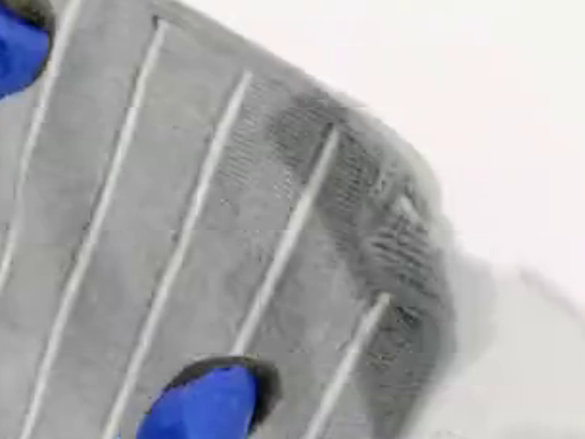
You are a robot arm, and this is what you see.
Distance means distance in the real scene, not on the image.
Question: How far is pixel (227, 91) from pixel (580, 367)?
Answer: 8.1cm

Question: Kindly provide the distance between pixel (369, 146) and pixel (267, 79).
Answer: 2.3cm

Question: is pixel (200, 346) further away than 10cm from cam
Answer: Yep

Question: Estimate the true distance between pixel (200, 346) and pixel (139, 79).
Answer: 5.2cm

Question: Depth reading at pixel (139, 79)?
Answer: 16.6cm

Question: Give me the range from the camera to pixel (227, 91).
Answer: 16.3cm

